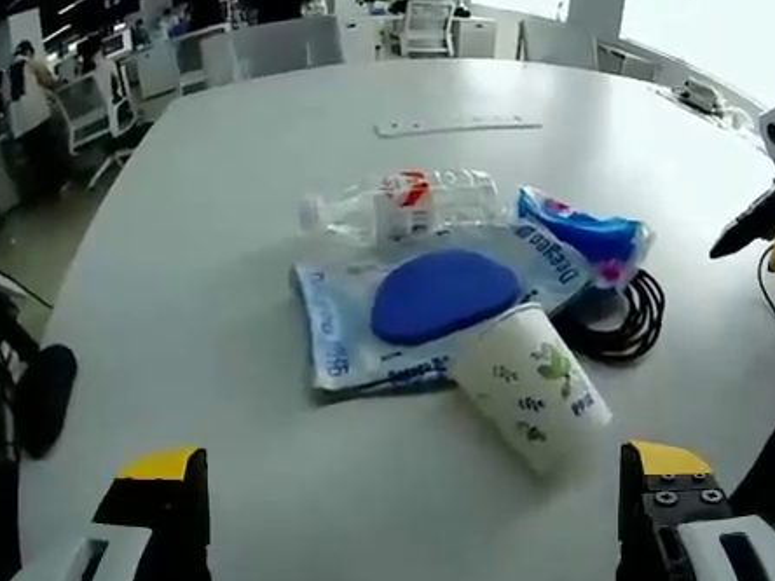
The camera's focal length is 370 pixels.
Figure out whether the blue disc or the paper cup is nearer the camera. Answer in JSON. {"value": "paper cup"}
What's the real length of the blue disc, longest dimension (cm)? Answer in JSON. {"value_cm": 11.0}
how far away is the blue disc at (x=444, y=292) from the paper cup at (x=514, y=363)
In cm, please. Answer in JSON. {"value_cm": 9.9}
